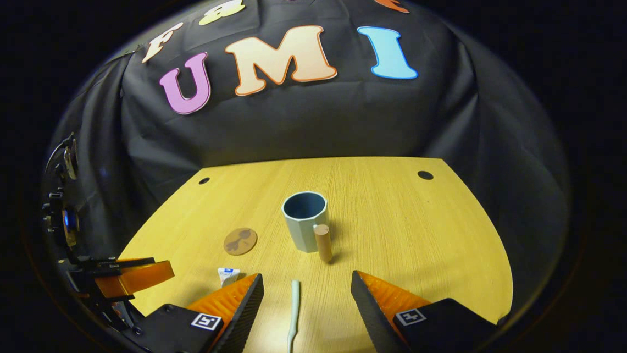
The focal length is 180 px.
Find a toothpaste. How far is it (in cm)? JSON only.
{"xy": [226, 273], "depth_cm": 27.3}
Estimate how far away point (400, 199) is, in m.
0.406
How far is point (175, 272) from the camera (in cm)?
30.0
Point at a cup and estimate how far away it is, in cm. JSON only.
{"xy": [304, 207], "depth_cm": 34.4}
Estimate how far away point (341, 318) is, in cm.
21.1
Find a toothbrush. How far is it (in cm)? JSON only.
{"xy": [297, 285], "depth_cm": 26.6}
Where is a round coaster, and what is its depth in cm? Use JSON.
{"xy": [240, 240], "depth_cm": 37.2}
